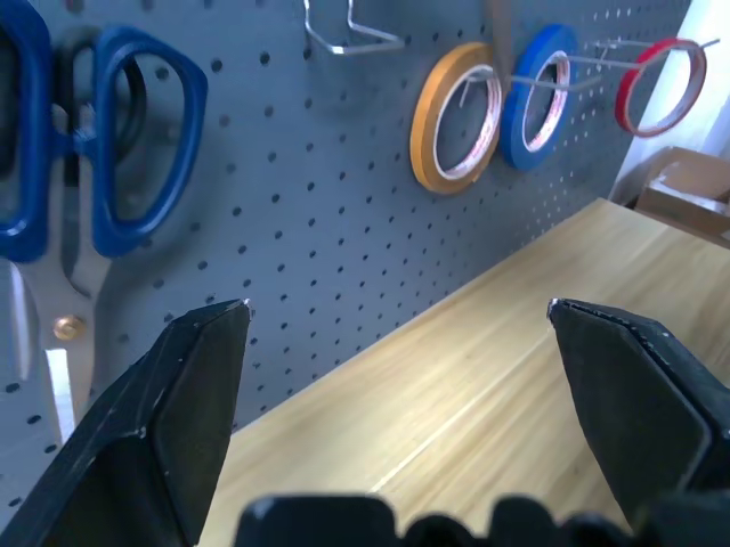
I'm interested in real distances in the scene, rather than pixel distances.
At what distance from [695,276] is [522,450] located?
35.7cm

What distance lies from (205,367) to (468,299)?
1.304 ft

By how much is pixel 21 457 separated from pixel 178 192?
17.3 centimetres

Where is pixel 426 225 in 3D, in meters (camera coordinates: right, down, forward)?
(0.050, -0.040, 0.362)

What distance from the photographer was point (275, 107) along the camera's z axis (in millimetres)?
217

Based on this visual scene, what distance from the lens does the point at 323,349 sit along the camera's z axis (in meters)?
0.353

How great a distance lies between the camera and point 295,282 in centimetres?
29.3

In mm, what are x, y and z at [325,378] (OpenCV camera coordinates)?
(-32, 86, 371)

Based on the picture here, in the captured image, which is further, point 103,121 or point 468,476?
point 468,476

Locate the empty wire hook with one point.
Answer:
(346,31)

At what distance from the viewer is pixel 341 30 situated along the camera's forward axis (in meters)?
0.220

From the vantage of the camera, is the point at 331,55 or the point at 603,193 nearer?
the point at 331,55

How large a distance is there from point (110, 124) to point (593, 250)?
1.781 ft

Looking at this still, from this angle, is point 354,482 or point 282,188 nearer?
point 282,188

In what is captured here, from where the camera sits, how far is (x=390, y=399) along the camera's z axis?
1.179 feet

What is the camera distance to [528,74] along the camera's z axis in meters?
0.331

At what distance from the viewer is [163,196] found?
0.166 meters

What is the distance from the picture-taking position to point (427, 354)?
0.394 m
